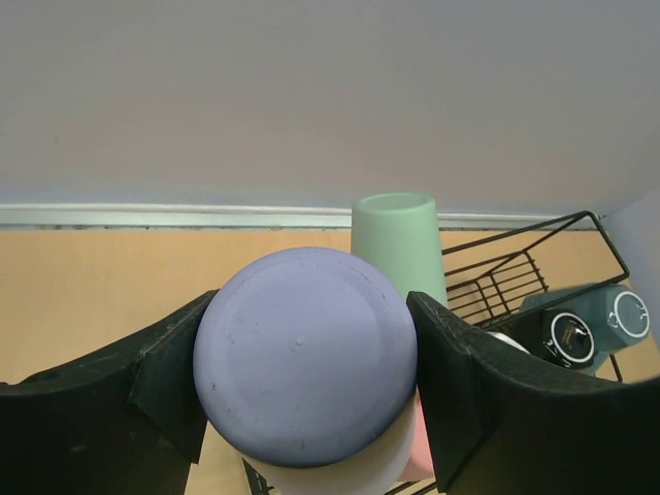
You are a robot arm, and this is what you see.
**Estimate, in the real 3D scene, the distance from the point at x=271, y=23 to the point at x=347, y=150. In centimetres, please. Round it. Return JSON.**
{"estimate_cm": 21}

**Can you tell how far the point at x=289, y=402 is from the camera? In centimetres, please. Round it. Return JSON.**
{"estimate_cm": 10}

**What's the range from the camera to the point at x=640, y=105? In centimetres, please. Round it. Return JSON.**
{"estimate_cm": 50}

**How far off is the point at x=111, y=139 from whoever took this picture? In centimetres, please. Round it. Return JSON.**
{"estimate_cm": 44}

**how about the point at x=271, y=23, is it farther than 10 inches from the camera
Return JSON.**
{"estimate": true}

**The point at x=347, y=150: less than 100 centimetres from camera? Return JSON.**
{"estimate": true}

